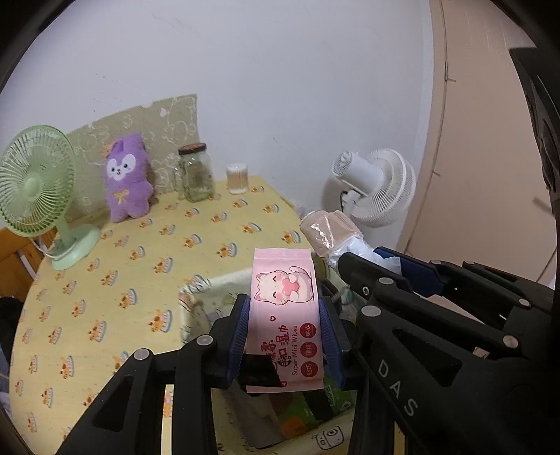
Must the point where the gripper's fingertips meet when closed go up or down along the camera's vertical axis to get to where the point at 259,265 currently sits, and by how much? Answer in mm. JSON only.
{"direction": "up", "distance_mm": 22}

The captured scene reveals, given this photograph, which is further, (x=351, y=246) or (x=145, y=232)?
(x=145, y=232)

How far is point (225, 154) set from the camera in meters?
0.58

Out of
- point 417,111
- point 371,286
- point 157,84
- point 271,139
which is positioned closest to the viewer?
point 371,286

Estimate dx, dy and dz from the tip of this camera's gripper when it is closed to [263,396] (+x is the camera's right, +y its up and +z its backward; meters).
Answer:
(-0.015, -0.092, -0.017)

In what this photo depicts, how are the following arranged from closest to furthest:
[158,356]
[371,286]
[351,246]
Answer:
[158,356], [371,286], [351,246]

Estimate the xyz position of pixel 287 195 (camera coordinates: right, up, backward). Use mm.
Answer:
(20, 175, -757)

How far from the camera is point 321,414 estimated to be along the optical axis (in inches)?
5.50

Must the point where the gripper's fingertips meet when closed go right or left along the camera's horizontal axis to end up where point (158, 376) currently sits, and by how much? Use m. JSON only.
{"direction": "left", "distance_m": 0.048}

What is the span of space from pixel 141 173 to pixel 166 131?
14.1 cm

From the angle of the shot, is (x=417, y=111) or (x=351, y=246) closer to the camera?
(x=351, y=246)

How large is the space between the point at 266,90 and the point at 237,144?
188mm

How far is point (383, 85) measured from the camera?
616mm

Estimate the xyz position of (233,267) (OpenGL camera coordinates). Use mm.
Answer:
(-76, -36, -331)

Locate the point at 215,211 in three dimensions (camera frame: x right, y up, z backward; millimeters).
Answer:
(-151, 75, -470)

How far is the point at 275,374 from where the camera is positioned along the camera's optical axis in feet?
0.32

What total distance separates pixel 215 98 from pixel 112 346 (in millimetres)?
605

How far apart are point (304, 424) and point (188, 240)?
1.180 feet

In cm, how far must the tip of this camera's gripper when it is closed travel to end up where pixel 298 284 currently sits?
1.5

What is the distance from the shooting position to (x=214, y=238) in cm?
38.9

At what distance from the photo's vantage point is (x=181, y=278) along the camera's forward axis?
30.9cm

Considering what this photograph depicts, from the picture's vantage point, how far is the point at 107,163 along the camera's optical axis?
388 millimetres

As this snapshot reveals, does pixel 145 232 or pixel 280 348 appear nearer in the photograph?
pixel 280 348

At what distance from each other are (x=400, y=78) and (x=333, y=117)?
0.43m

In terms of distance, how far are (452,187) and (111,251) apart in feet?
4.21

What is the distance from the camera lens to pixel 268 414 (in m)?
0.15

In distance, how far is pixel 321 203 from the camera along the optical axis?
0.84 meters
